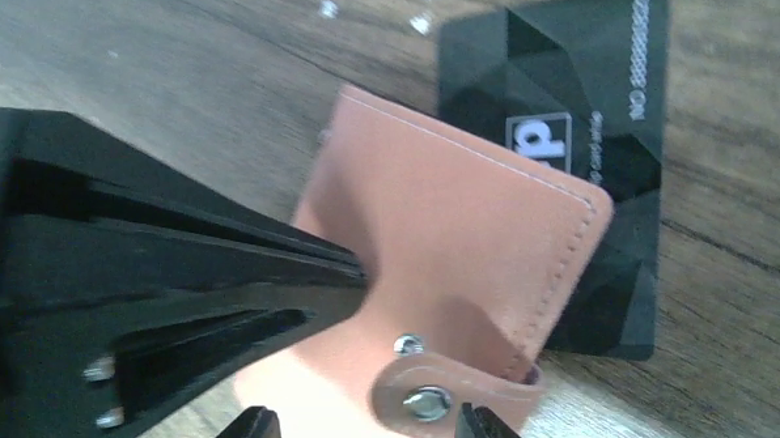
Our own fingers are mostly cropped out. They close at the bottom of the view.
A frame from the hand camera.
Prompt: closer to the fingers: the black card seen at [558, 81] or the tan-orange card holder seen at [473, 238]
Response: The tan-orange card holder

